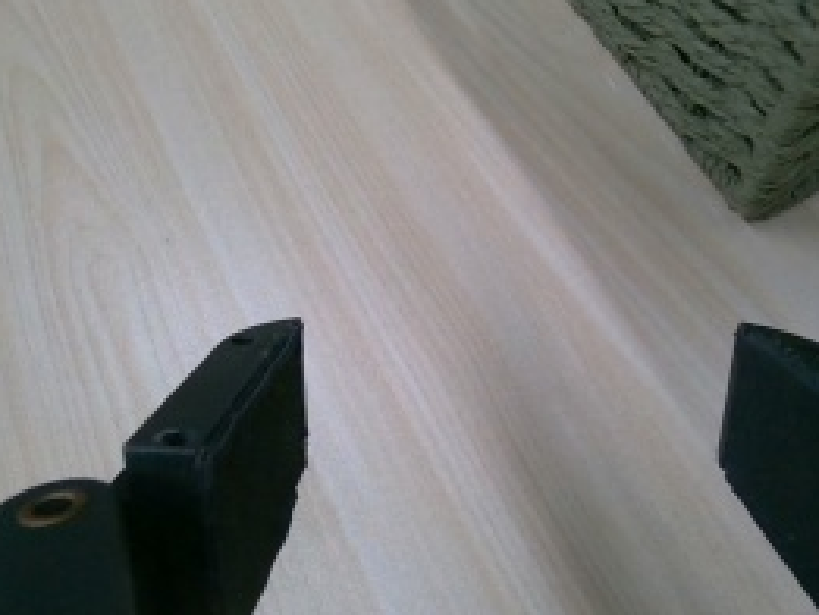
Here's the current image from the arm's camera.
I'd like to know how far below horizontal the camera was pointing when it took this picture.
66°
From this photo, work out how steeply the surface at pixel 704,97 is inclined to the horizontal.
87°
